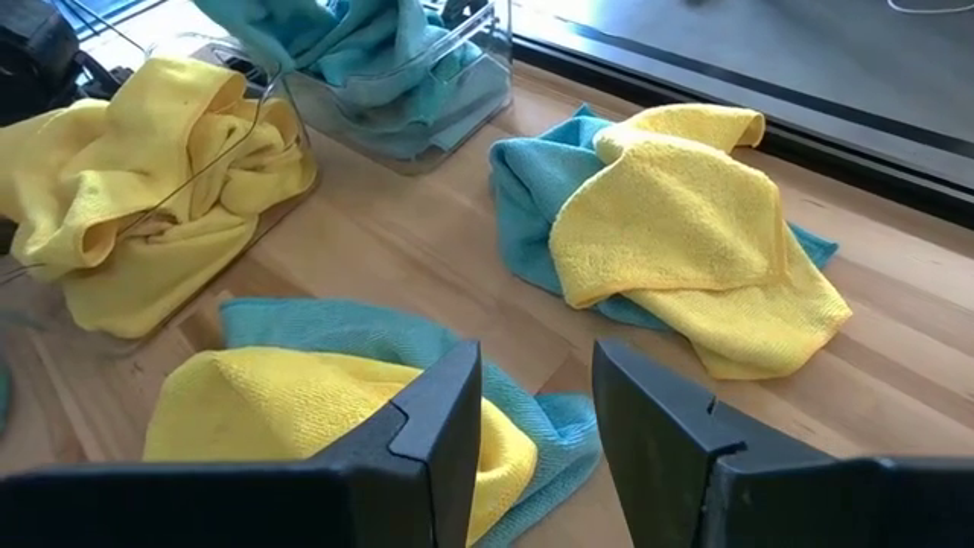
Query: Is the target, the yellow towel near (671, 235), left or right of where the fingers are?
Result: right
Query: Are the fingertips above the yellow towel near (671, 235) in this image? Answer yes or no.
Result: no
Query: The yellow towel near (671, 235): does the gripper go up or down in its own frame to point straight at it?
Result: down
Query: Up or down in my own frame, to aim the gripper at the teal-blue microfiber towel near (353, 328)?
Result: down
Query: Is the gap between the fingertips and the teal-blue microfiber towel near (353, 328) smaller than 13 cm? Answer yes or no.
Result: no
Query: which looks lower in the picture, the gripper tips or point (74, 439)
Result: point (74, 439)
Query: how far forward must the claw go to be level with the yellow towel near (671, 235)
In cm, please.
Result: 19 cm
